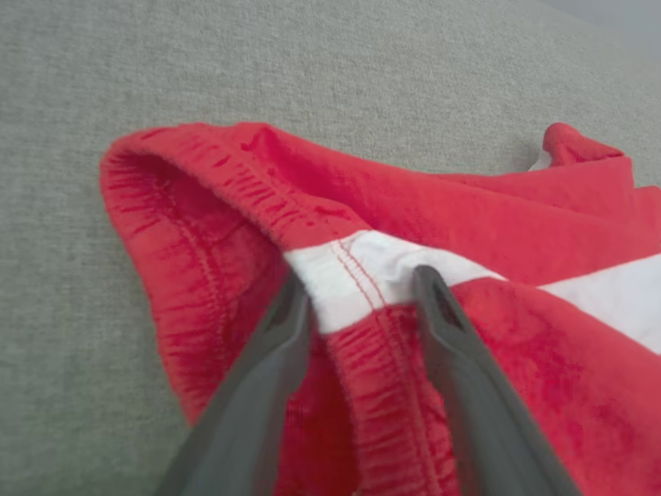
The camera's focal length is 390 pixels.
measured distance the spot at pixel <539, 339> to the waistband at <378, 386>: 0.053 m.
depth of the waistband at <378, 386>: 0.096 m.
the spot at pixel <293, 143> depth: 0.129 m.
